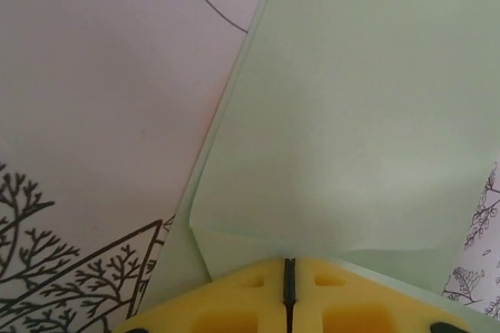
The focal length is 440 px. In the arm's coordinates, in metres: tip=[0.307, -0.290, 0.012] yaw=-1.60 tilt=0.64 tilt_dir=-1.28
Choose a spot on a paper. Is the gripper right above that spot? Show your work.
Paper: pixel (393, 42)
Spot straight below the gripper: (285, 275)
Error right in the picture ≈ 0.030 m
Error up in the picture ≈ 0.049 m
Picture right, in the arm's axes = (cos(yaw), sin(yaw)) = (cos(-1.60), sin(-1.60)) = (-0.029, -1.000)
Picture up, in the arm's axes = (-sin(yaw), cos(yaw)) = (1.000, -0.029)
Move = error right × picture right + error up × picture up = 0.030 × (-0.029, -1.000) + 0.049 × (1.000, -0.029) = (0.048, -0.031) m
Target = tip + move = (0.307, -0.290) + (0.048, -0.031) = (0.355, -0.321) m
Length of the move = √(0.048² + (-0.031)²) = 0.057 m
Lined up (within 0.02 m)? 0.057 ≥ 0.02, so no
